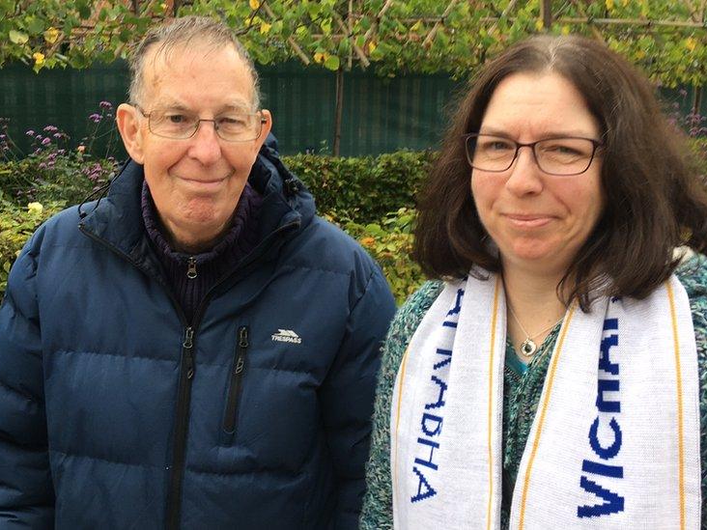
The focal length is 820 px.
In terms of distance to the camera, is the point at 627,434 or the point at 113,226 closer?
the point at 627,434

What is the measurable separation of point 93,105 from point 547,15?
6566 mm

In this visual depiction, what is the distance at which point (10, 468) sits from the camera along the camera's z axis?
6.56 feet

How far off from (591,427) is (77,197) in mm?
5752

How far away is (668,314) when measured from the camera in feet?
4.77

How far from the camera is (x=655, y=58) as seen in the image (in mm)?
8671

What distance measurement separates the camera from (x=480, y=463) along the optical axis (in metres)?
1.60

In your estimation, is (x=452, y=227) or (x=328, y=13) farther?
(x=328, y=13)

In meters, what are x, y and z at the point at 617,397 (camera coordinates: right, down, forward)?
(0.48, 0.24, 1.47)

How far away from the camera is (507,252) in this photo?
1582 mm

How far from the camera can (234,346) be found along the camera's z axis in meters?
1.89

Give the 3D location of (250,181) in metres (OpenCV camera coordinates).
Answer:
(-0.26, -0.21, 2.06)

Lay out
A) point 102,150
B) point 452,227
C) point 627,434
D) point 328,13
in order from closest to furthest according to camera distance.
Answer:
point 627,434, point 452,227, point 328,13, point 102,150

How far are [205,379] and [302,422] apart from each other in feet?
0.80

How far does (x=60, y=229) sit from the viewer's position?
6.68ft

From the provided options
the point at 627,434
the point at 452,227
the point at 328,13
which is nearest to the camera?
the point at 627,434

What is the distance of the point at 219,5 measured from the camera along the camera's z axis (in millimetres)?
5589

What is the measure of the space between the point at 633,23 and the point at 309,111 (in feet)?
20.0

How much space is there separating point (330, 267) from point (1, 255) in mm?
2367

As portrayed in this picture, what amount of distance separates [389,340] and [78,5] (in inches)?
161

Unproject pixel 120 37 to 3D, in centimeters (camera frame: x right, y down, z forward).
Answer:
(-147, -144, 525)

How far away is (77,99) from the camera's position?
9.85 metres

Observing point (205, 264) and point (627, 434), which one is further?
point (205, 264)
